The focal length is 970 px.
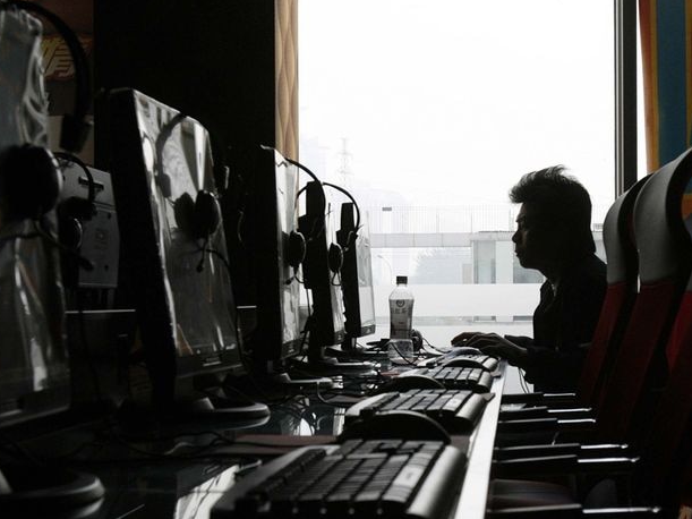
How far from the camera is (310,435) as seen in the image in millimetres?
1423

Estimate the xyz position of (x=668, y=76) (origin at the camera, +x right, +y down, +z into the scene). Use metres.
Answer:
(1.33, -0.75, 3.99)

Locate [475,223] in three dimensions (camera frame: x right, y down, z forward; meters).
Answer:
(0.61, -0.17, 4.59)

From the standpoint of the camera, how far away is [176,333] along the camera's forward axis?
1359 millimetres

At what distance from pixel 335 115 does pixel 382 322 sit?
3.40 feet

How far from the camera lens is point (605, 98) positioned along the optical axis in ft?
14.3

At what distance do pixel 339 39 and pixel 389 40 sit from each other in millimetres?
234

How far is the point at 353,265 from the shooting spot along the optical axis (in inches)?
128

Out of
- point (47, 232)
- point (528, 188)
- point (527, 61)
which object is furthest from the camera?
point (527, 61)

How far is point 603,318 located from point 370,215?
1.72 meters

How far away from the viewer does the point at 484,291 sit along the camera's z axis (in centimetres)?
454

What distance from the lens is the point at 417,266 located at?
181 inches

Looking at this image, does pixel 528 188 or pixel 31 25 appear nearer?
pixel 31 25

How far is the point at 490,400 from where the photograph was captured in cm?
193

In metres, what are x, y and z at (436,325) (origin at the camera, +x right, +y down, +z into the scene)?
(0.43, 0.31, 4.57)

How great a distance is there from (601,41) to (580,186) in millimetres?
1207

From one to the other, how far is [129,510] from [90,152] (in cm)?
313

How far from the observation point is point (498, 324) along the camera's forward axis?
15.0 ft

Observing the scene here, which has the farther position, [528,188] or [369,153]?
[369,153]

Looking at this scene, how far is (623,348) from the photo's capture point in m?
2.14

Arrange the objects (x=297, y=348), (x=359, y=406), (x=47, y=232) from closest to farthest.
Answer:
1. (x=47, y=232)
2. (x=359, y=406)
3. (x=297, y=348)

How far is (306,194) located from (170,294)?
4.03 ft

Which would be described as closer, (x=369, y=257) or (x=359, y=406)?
(x=359, y=406)
